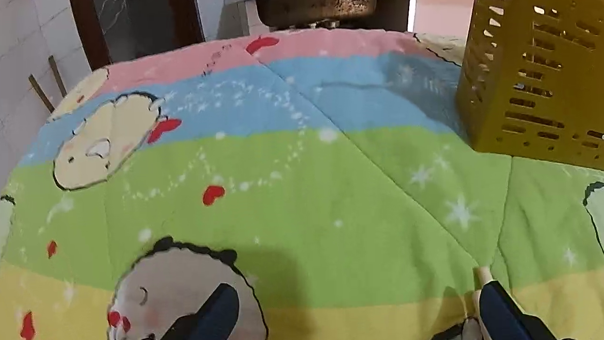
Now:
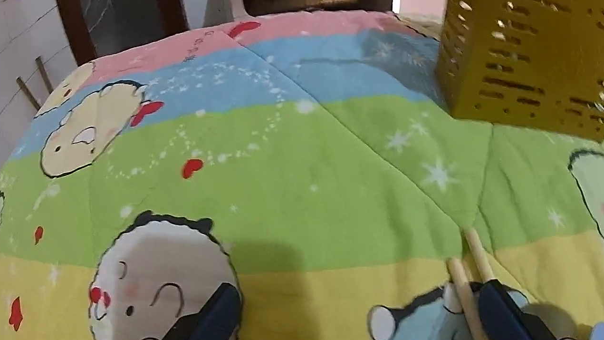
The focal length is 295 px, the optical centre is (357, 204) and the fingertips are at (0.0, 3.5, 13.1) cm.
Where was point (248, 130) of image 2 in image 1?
[270, 157]
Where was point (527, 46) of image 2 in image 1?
[550, 81]
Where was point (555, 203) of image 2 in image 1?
[570, 241]
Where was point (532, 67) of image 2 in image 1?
[554, 102]
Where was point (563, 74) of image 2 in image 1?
[583, 108]
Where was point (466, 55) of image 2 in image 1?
[490, 90]
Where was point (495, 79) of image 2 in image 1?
[518, 113]
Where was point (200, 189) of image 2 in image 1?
[222, 217]
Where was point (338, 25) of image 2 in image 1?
[357, 46]
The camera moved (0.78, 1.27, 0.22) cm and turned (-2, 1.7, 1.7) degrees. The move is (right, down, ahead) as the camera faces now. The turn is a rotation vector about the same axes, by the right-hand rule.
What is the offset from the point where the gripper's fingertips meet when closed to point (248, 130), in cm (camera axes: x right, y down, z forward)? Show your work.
In image 1: (270, 157)
Lens distortion: too large to triangulate
Depth: about 17.1 cm
Right of the camera: about -6.8 cm
Down from the camera: about -4.6 cm
From the fingertips = (right, down, depth) - fingertips = (-6.8, -4.6, 17.1) - (0.0, 3.5, 13.1) = (-6.8, -8.1, 4.0) cm
Between the fingers? no
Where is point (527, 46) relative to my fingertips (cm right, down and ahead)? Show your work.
In image 1: (550, 81)
Lens distortion: too large to triangulate
Depth: about 14.0 cm
Right of the camera: about 10.5 cm
Down from the camera: about -9.7 cm
From the fingertips = (right, down, depth) - fingertips = (10.5, -9.7, 14.0) - (0.0, 3.5, 13.1) = (10.5, -13.2, 0.9) cm
Between the fingers? no
